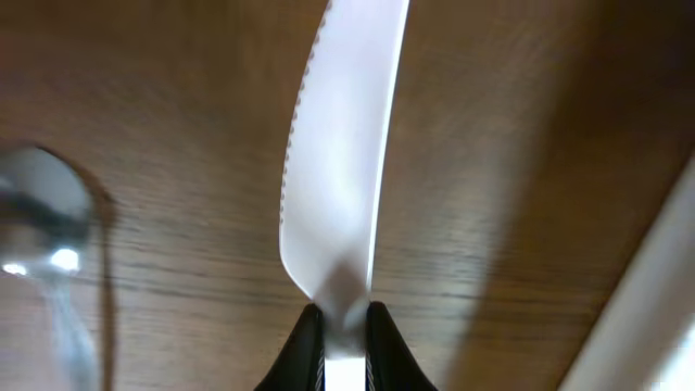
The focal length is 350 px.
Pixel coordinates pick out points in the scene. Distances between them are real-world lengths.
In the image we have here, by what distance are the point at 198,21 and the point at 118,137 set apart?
46 millimetres

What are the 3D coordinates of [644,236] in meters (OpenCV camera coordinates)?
(0.121, 0.016, 0.143)

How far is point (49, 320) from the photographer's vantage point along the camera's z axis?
14.2 centimetres

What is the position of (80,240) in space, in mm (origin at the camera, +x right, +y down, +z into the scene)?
(-99, 16, 128)

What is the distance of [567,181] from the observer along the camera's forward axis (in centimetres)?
13.1

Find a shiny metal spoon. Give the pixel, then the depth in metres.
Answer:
[45, 212], 0.123 metres

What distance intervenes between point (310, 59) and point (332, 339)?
82 mm

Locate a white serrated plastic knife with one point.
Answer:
(338, 163)

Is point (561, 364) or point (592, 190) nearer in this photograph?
point (592, 190)

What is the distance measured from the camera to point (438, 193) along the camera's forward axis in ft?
0.425

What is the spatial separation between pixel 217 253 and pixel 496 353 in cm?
13.3

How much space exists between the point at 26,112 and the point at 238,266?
0.084 meters

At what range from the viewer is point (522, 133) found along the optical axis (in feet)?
0.401

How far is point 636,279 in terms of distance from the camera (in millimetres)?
146

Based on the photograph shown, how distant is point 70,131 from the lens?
113 mm

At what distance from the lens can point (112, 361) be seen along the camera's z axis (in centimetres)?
15.2

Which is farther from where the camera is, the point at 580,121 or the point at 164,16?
the point at 580,121

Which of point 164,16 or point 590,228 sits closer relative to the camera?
point 164,16

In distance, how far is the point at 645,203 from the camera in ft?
0.448
